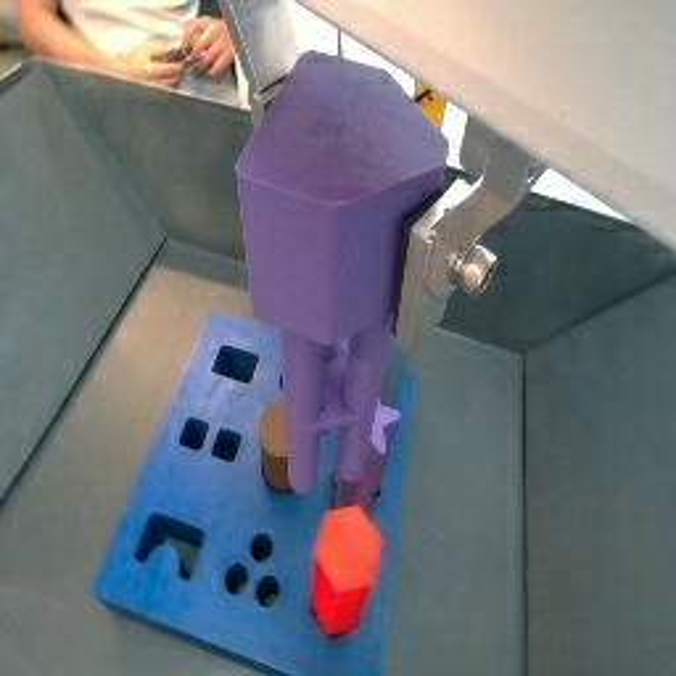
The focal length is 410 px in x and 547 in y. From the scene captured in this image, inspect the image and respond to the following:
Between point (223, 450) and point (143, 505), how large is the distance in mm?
80

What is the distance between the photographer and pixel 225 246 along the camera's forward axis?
558 millimetres

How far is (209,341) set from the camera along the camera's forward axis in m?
0.435

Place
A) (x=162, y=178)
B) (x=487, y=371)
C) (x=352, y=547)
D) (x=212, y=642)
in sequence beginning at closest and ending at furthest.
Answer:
(x=352, y=547)
(x=212, y=642)
(x=487, y=371)
(x=162, y=178)

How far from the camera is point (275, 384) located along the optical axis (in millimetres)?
416

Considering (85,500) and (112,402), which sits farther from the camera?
(112,402)

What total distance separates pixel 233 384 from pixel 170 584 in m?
0.146

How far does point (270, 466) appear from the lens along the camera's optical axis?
0.341 meters

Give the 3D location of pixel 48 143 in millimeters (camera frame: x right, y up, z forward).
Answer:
(-332, 172, 481)

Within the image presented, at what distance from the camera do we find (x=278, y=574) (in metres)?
0.333

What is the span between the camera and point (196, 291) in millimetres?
532

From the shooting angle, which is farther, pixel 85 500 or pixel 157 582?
pixel 85 500

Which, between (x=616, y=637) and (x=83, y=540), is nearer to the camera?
(x=616, y=637)

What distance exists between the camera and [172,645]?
1.138ft

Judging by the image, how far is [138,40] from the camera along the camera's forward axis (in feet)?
2.859

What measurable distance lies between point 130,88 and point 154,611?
0.435 m

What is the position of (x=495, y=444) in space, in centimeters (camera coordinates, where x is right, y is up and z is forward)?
(18.3, -8.9, 45.5)

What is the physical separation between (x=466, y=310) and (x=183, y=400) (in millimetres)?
336

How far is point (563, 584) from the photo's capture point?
0.360 meters

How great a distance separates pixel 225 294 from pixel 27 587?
301mm

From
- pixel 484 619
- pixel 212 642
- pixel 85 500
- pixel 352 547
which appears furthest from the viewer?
pixel 85 500

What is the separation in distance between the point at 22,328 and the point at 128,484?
0.169 meters

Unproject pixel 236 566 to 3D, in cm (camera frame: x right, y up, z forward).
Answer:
(-7.7, -14.1, 33.6)
